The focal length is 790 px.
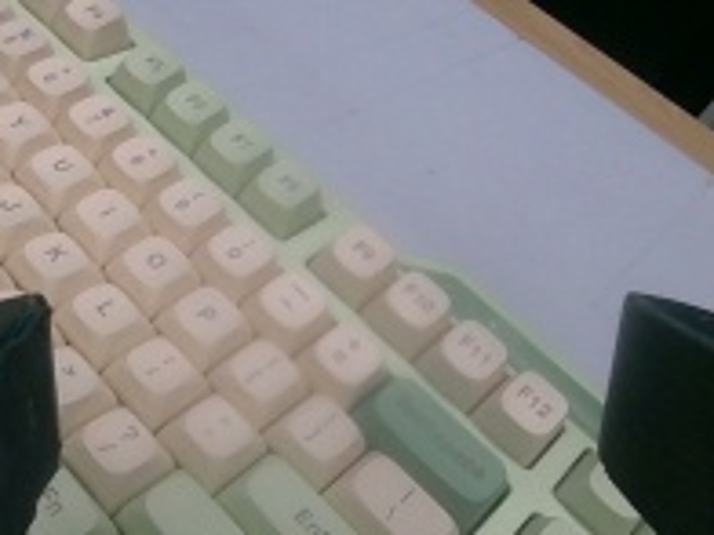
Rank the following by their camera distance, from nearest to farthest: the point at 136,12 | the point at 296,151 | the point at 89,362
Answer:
the point at 89,362, the point at 296,151, the point at 136,12

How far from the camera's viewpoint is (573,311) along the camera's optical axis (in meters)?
0.293

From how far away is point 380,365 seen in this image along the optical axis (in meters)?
0.188

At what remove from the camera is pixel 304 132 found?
0.306 meters

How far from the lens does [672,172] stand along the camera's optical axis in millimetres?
393

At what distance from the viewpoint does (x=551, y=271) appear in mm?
304

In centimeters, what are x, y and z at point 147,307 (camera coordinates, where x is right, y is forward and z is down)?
(-5.0, 18.3, 1.0)

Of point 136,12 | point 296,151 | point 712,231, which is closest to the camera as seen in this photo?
point 296,151

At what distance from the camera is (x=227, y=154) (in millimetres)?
218

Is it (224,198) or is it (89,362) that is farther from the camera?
(224,198)

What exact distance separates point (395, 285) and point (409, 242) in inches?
3.20

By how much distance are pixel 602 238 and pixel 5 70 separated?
0.232 metres

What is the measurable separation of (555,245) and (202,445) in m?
0.194

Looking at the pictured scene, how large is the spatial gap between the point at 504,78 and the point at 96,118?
0.238 meters

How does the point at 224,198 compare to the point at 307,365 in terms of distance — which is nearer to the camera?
the point at 307,365

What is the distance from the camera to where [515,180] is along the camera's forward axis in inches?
13.29

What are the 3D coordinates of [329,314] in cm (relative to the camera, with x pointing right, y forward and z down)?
(-0.7, 19.6, 1.2)

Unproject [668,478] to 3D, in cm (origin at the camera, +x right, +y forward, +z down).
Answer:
(3.5, 9.3, 2.4)

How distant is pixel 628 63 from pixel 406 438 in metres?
1.702

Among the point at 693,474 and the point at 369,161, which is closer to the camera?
the point at 693,474

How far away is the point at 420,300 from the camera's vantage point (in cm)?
20.4

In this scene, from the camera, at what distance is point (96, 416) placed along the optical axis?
0.158m

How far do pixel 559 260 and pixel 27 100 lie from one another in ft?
0.648
